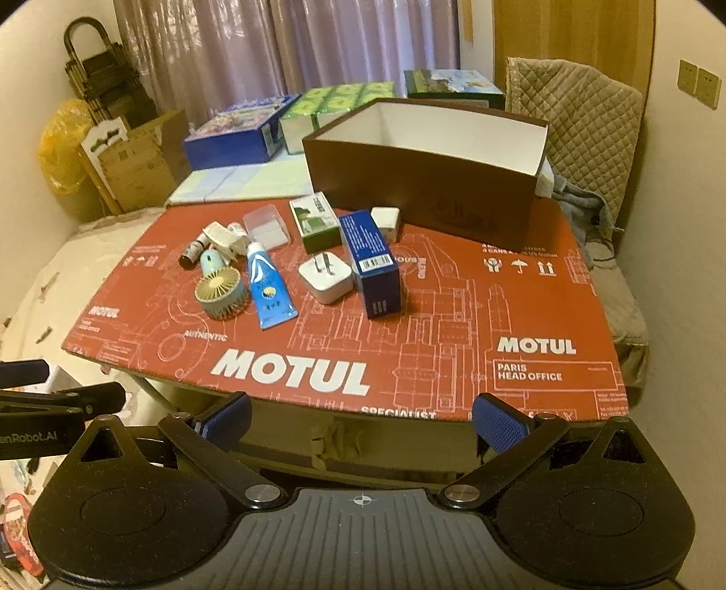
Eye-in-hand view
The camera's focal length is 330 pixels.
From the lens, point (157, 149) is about 1130 millimetres away.
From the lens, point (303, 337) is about 363 millimetres away.
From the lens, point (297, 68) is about 1429 millimetres away.
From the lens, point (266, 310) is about 393 millimetres away.
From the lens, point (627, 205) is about 840 millimetres away.
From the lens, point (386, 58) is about 1362 millimetres away.
